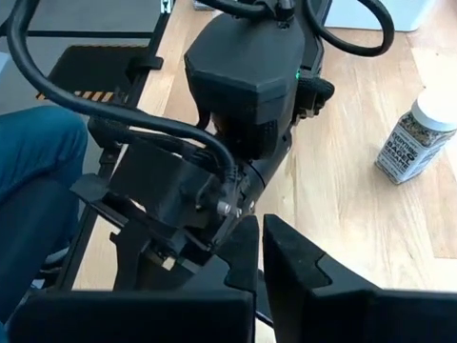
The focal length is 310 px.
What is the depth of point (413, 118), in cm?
29.9
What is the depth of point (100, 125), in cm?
36.9
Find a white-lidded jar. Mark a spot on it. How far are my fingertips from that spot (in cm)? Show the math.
Where the fingertips would meet: at (258, 225), depth ≈ 10.9 cm
White-lidded jar: at (425, 129), depth ≈ 29.2 cm
Ahead = object depth - fingertip depth = 29.2 - 10.9 = 18.3 cm
Right of the fingertips ≈ 17.8 cm
Down from the fingertips ≈ -6.0 cm
Total distance = √(ahead² + right² + down²) = √(18.3² + 17.8² + (-6.0)²) = 26.2 cm
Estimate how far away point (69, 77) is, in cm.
179.8
